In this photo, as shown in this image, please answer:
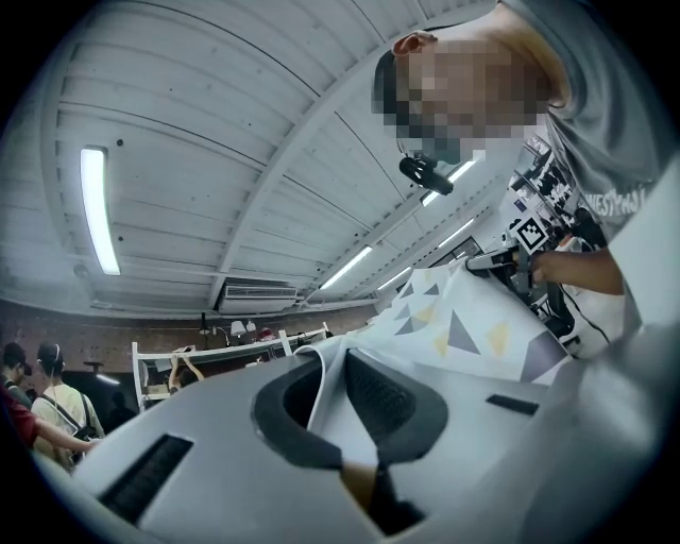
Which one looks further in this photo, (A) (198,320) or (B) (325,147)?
(A) (198,320)

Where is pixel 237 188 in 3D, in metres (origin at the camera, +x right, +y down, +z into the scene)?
(-0.950, -0.749, 1.200)

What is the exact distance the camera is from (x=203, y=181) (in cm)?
98.4

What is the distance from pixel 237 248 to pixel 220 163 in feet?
3.15

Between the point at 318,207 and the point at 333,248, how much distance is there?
2.849ft

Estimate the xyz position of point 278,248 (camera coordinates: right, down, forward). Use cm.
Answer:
(-85.5, -31.1, 205.4)

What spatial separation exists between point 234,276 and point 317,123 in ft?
6.67

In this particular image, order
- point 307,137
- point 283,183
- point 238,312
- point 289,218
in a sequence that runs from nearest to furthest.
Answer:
point 307,137 → point 283,183 → point 289,218 → point 238,312

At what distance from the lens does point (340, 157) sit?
1394mm

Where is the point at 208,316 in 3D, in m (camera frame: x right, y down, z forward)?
(-2.065, 0.696, 2.000)

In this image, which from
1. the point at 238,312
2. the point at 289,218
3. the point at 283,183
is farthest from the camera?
the point at 238,312

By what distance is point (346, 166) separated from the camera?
4.929 ft

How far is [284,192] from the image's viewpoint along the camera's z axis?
146.5 centimetres

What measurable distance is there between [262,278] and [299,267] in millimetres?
609

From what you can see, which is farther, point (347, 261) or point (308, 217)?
point (347, 261)

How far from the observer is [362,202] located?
6.637ft

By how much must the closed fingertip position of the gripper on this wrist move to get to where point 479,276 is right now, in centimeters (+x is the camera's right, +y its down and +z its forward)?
(31.5, -4.0, 19.8)

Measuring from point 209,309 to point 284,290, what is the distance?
1.30m

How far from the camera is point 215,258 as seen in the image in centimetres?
166.9

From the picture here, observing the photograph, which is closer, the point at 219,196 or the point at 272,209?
the point at 219,196

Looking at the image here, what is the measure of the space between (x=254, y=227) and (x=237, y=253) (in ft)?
1.49

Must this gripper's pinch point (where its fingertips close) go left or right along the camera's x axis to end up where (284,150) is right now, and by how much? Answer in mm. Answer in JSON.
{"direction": "left", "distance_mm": 487}

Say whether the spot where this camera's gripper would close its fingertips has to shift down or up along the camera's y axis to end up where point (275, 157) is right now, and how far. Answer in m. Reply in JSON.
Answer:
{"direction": "up", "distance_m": 1.016}

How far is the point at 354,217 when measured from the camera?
218.9 centimetres

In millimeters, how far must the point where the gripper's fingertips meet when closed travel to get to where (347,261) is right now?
2612

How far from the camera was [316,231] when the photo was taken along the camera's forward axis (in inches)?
82.78

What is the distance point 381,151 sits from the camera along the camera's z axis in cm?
148.3
